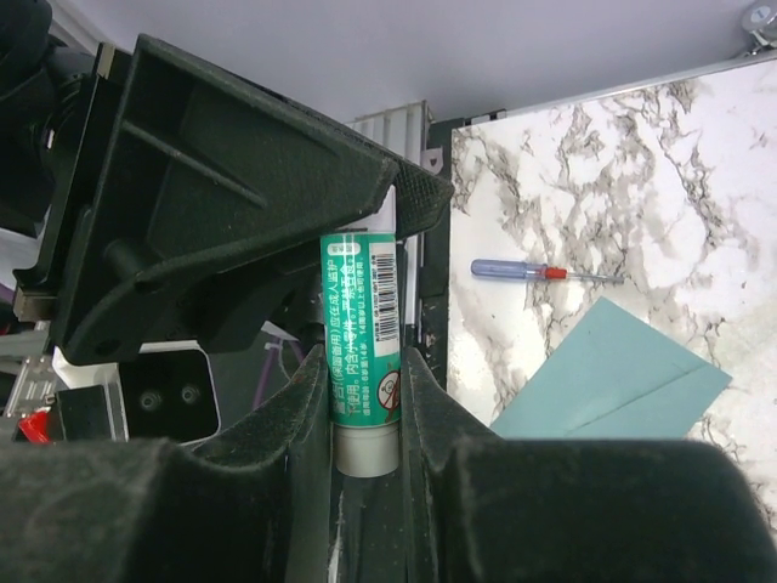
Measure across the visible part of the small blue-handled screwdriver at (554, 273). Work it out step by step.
Physical span ≈ 13.2 cm
Edges: (471, 265), (623, 281)
Apparent span = sqrt((623 - 471)^2 + (281 - 265)^2) = 153 px
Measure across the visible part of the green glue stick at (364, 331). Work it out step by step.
Physical span ≈ 1.8 cm
Edges: (326, 333), (398, 331)
Apparent span = sqrt((398 - 326)^2 + (333 - 331)^2) = 72 px
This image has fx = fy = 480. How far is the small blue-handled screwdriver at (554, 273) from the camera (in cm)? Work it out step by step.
Distance = focal length * physical span / apparent span = 480 * 13.2 / 153 = 41.4 cm
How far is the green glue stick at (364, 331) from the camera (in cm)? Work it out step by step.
Distance = focal length * physical span / apparent span = 480 * 1.8 / 72 = 12.0 cm
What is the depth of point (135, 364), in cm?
19.4
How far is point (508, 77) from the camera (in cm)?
52.9
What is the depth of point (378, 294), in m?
0.12
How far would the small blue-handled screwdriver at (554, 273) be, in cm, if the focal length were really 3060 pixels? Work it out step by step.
Distance = focal length * physical span / apparent span = 3060 * 13.2 / 153 = 264.0 cm
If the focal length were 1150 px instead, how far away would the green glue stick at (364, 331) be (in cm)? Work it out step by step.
Distance = focal length * physical span / apparent span = 1150 * 1.8 / 72 = 28.8 cm
